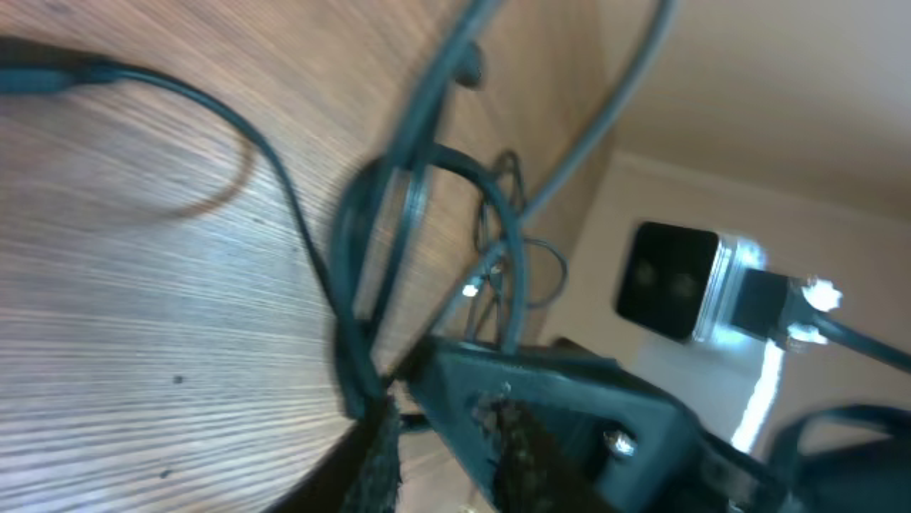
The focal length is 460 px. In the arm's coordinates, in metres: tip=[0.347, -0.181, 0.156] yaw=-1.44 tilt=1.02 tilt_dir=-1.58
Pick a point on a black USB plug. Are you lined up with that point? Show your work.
Black USB plug: at (43, 69)
Where the gripper would land if lowered straight down: (345, 364)
Error right in the image ≈ 0.013 m (measured in the arm's xy plane; from this camera angle, the point appears left of the landing spot)
Error up in the image ≈ 0.048 m
Image right, in the arm's axes = (cos(yaw), sin(yaw)) = (cos(-1.44), sin(-1.44)) = (0.130, -0.991)
Image up, in the arm's axes = (-sin(yaw), cos(yaw)) = (0.991, 0.130)
Move = error right · image right + error up · image up = 0.013 · (0.130, -0.991) + 0.048 · (0.991, 0.130) = (0.049, -0.007) m
Goal = tip + move = (0.347, -0.181) + (0.049, -0.007) = (0.396, -0.188) m
Length of the move = √(0.049² + (-0.007)²) = 0.049 m
Lined up (within 0.02 m)? 0.049 ≥ 0.02, so no
